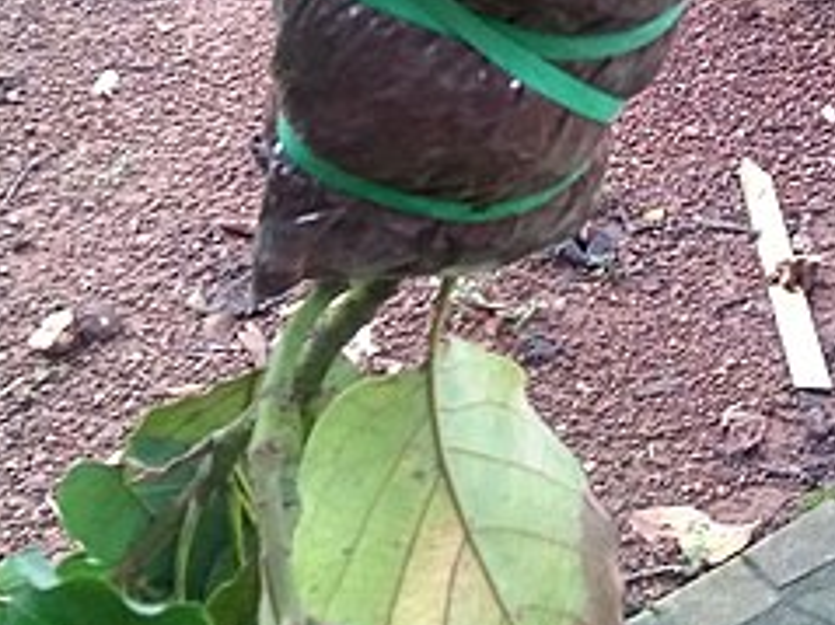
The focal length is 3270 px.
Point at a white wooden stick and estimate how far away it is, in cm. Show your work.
Location: (780, 291)
Edge pixels: (749, 162), (815, 392)
Span in the image = sqrt((815 - 749)^2 + (392 - 162)^2) = 239 px
Actual span ≈ 16.3 cm
Distance = focal length * actual span / span in the image = 3270 * 16.3 / 239 = 223.0 cm
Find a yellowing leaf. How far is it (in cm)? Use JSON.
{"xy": [459, 528], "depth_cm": 93.9}
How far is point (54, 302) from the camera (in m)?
2.260
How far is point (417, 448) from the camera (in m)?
0.926
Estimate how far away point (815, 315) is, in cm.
222.2
